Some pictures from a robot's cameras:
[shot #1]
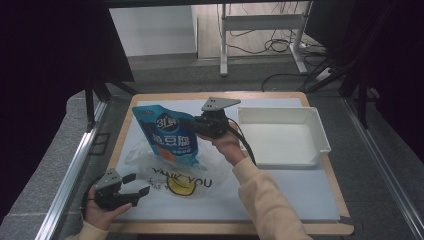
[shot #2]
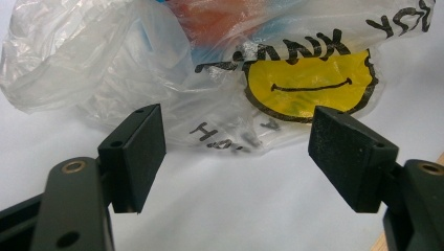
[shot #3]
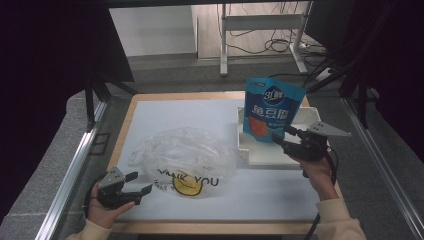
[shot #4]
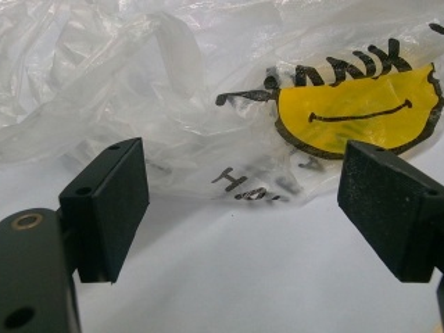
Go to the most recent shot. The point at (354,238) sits 16 cm from the camera.
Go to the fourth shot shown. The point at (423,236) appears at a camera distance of 7 cm.
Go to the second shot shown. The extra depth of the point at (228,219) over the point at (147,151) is 6 cm.
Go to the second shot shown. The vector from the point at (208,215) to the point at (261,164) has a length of 5 cm.
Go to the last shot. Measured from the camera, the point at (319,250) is 15 cm away.
